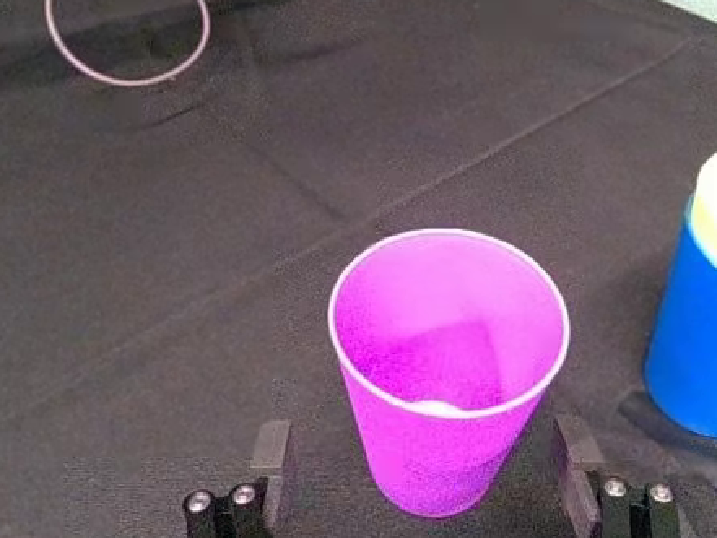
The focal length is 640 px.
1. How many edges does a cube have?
A cube has 12 edges.
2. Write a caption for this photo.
A bright purple cup stands between two gripper fingers on a dark cloth, with a blue container to the right and a thin ring behind.
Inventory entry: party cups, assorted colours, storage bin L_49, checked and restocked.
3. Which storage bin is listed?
The listed storage bin is L_49.
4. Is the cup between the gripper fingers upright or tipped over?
Upright
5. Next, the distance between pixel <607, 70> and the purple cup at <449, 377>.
28.0 centimeters.
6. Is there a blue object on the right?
Yes, a blue container is partly visible at the right edge.
